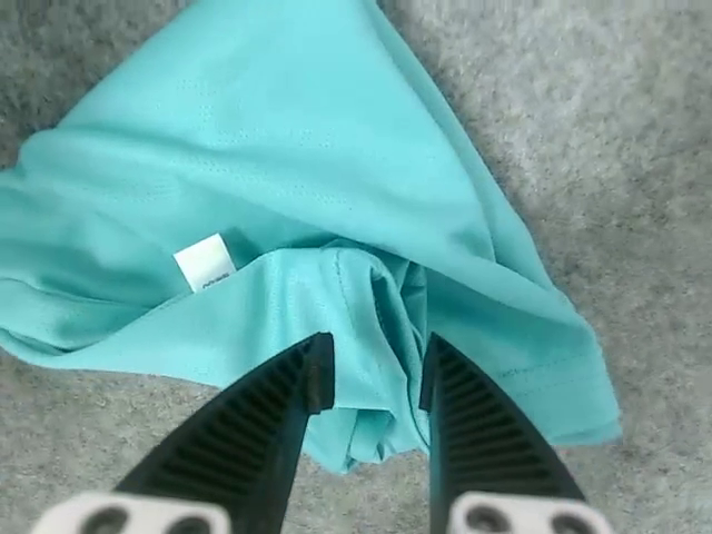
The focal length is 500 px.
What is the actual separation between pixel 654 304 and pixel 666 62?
83mm

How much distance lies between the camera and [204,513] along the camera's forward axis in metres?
0.07

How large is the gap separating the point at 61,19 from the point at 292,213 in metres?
0.09

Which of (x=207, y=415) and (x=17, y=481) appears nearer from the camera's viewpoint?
(x=207, y=415)

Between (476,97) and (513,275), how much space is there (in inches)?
2.24

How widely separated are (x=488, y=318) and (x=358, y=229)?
0.172 ft

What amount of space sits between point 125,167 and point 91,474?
0.15 metres

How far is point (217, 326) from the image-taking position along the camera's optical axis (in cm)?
15.1

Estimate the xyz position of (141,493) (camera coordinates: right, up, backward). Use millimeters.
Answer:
(-34, -34, -77)

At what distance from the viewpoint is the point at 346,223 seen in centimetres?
14.5

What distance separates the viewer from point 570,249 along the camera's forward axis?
0.18 meters

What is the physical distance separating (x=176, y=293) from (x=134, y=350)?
2.2cm

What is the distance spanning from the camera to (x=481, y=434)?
94 millimetres

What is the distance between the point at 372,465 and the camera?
0.21 m

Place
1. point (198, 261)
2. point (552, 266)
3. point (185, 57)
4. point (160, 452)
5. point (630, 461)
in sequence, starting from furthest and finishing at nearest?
point (630, 461), point (552, 266), point (198, 261), point (185, 57), point (160, 452)

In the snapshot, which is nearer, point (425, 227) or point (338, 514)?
point (425, 227)

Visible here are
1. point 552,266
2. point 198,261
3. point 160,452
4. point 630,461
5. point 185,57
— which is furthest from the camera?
point 630,461

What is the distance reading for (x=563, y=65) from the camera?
0.15 metres

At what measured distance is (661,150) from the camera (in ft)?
0.54

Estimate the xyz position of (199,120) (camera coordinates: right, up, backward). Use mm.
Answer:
(-46, 40, -138)

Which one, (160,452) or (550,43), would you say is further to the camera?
(550,43)

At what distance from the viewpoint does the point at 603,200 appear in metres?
0.17

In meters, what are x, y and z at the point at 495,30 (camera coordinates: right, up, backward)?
(0.038, 0.070, -0.150)
